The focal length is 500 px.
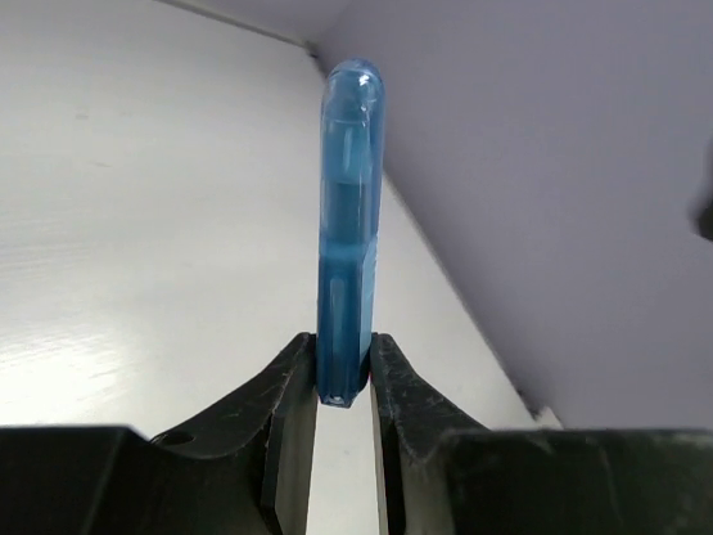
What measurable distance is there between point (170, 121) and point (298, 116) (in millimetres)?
229

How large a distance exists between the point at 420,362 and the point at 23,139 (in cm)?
44.4

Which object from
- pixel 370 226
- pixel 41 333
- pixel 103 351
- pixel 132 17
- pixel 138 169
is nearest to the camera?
pixel 370 226

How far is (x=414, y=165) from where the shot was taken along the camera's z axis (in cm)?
83.8

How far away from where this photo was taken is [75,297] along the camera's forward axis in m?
0.343

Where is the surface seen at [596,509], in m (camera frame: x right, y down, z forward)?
(0.015, 0.015, 0.030)

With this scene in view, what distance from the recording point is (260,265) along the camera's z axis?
491mm

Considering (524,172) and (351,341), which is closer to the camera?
(351,341)

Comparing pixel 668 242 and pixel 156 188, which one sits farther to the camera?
pixel 668 242

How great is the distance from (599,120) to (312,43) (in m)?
0.497

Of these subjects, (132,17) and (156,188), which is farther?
(132,17)

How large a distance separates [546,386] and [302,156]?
0.501 metres

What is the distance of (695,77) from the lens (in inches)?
24.15

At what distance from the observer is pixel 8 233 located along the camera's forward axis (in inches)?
13.15

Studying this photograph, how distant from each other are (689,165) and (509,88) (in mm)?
261

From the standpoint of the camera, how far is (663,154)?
64.2 cm

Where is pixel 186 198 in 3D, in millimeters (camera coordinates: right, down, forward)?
(-157, -63, 469)

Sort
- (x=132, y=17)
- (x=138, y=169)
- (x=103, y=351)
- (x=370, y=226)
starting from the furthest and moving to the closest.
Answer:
(x=132, y=17), (x=138, y=169), (x=103, y=351), (x=370, y=226)

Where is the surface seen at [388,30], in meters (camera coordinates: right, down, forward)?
(0.053, -0.387, 0.832)

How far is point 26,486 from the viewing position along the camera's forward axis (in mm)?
32

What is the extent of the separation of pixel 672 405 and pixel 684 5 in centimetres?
51.3

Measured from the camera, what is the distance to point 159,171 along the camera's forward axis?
18.23 inches

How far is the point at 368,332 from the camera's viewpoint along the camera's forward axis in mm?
128
